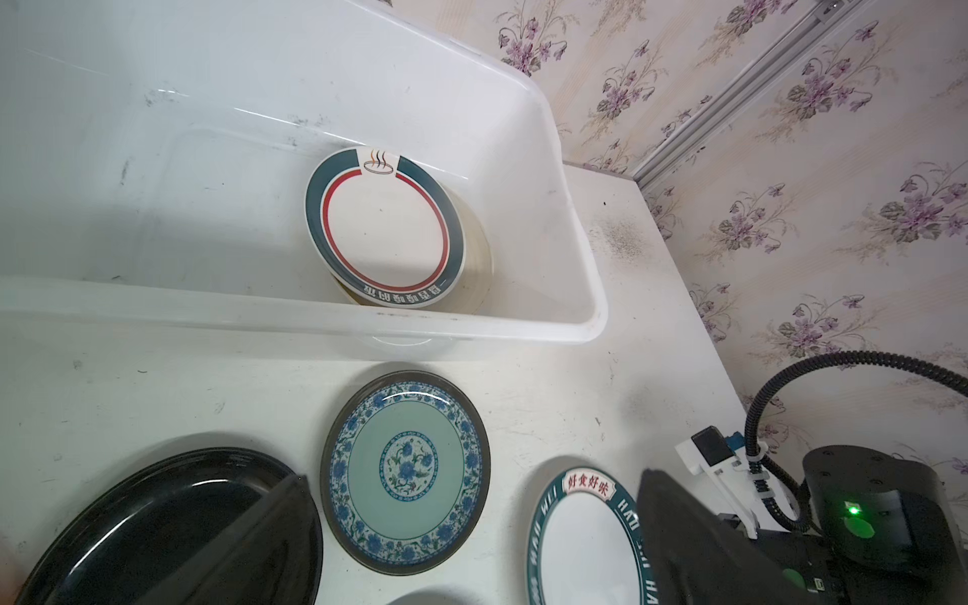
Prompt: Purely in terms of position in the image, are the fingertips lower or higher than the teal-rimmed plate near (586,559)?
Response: Higher.

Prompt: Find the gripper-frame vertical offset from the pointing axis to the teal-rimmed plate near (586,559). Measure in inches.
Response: Down by 11.6 in.

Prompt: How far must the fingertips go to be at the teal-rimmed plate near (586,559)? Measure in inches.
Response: 13.5 in.

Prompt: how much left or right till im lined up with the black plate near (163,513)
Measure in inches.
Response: Left by 8.0 in.

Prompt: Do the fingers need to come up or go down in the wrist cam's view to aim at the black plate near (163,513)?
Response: Down.

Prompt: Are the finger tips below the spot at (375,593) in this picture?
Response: No.

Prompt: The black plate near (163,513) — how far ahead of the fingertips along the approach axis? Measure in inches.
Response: 2.9 in.

